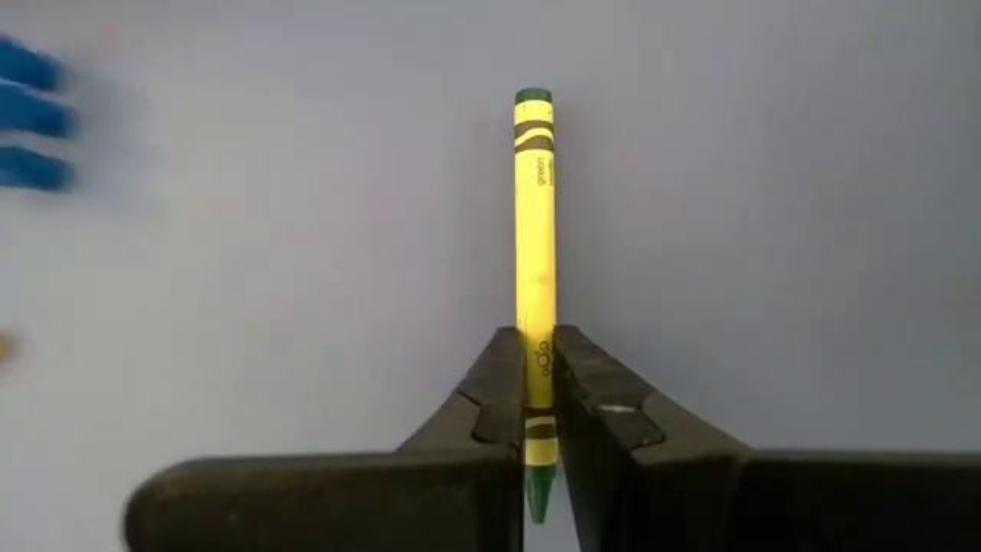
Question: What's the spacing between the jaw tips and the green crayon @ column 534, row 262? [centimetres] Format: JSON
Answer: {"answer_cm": 2.2}

